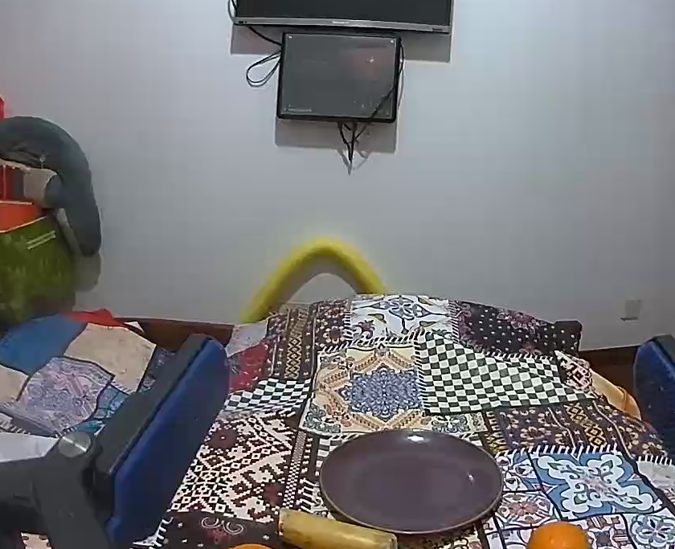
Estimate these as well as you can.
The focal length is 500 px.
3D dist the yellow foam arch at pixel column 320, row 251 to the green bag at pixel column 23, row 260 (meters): 1.05
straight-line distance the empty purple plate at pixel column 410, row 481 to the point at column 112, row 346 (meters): 0.84
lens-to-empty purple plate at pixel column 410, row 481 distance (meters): 0.52
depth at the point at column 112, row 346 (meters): 1.09
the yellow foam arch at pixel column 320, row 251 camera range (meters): 1.72
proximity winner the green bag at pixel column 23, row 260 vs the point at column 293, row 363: point at column 293, row 363
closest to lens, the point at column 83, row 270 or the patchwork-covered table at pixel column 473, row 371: patchwork-covered table at pixel column 473, row 371
